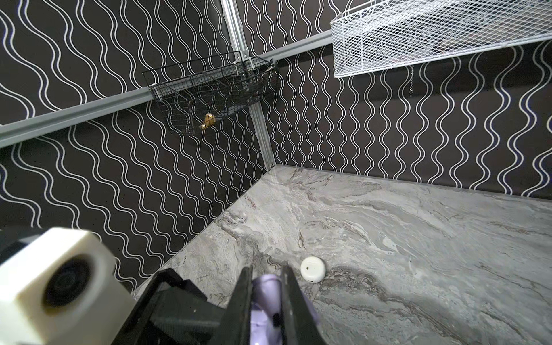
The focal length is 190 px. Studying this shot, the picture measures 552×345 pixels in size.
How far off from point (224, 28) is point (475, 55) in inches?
26.78

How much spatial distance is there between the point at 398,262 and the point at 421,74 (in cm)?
40.7

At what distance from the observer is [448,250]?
362 mm

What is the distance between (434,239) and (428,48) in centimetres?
33.6

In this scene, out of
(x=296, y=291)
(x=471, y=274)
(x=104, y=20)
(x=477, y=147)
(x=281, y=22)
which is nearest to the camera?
(x=296, y=291)

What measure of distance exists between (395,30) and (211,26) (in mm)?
531

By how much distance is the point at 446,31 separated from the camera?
1.035ft

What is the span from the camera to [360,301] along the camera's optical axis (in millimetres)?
329

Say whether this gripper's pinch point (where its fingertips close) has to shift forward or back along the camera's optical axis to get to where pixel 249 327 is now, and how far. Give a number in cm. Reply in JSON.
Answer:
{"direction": "back", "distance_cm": 3.4}

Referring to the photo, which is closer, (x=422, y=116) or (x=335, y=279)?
(x=335, y=279)

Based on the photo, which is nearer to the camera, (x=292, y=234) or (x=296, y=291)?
(x=296, y=291)

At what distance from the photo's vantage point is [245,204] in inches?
25.79

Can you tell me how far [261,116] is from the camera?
0.818 m

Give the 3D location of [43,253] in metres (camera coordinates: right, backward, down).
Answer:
(-0.095, -0.082, 0.034)

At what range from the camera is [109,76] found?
44.2 centimetres

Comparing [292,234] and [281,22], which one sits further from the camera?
[281,22]

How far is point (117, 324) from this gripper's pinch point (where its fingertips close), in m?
0.095

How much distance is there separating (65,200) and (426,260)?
73.1cm

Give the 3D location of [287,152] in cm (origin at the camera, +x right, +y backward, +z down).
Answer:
(9.3, -83.2, -6.0)

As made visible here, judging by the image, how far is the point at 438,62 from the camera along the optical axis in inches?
17.07

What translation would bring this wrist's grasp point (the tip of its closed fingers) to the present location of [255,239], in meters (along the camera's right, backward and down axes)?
(-0.027, -0.419, 0.128)

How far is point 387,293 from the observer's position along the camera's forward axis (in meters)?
0.328

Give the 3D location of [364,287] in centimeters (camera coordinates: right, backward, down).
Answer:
(17.9, -34.7, 20.2)

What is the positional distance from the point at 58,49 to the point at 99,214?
1.089ft

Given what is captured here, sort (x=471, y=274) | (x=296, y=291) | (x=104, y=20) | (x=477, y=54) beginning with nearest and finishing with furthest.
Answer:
(x=296, y=291) → (x=471, y=274) → (x=477, y=54) → (x=104, y=20)

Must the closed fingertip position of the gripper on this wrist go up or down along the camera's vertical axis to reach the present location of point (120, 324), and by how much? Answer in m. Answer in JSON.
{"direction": "down", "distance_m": 0.038}

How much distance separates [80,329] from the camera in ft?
0.290
